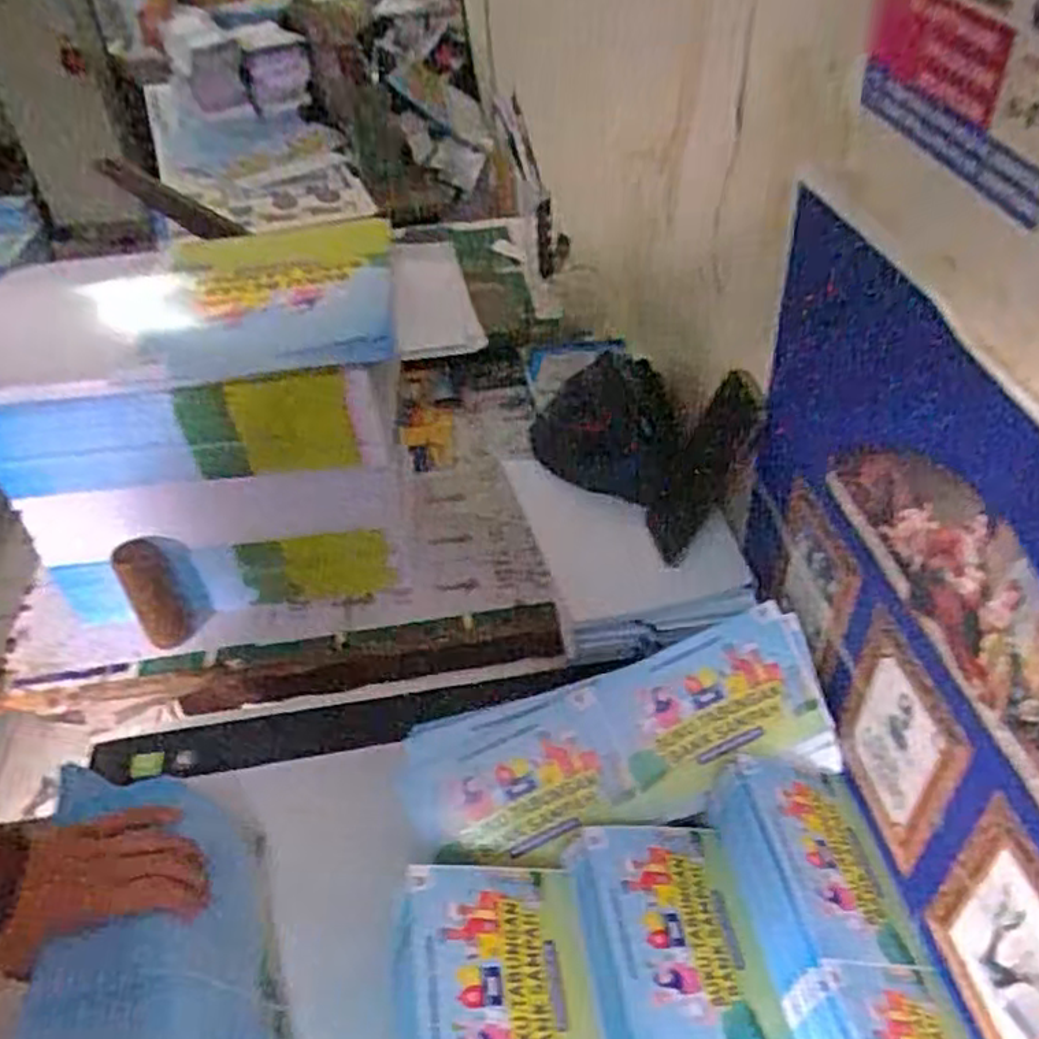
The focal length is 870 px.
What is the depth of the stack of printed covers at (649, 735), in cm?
64.0
